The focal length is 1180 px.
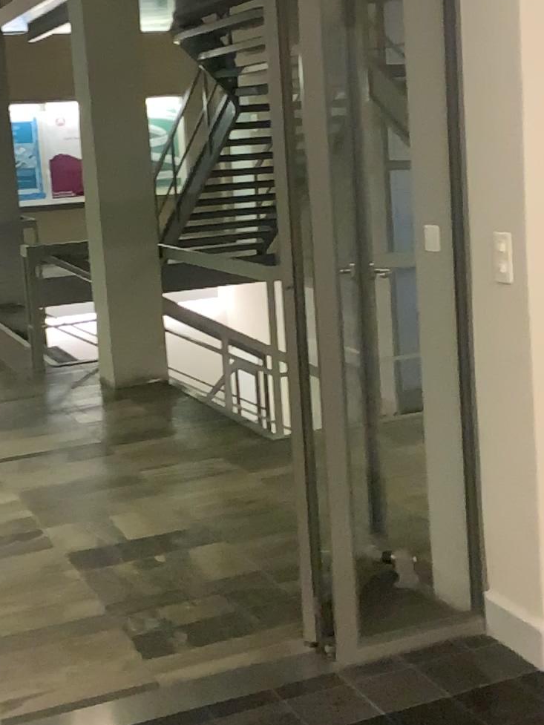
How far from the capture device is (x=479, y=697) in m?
3.23

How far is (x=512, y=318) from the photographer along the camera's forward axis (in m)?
3.28

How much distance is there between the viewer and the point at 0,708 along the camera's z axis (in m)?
3.34

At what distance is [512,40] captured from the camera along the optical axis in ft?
10.2

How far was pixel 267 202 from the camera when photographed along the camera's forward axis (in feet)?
11.2

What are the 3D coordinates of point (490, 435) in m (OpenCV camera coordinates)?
(0.64, 0.21, 3.48)

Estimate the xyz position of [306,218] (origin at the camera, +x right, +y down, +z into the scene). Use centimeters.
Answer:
(10, -41, 335)

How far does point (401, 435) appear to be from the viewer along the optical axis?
421 centimetres

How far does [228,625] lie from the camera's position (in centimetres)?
383

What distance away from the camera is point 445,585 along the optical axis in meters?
3.77

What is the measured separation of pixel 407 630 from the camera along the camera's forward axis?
368 cm

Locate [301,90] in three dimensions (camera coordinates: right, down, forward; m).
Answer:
(0.08, -0.75, 3.22)
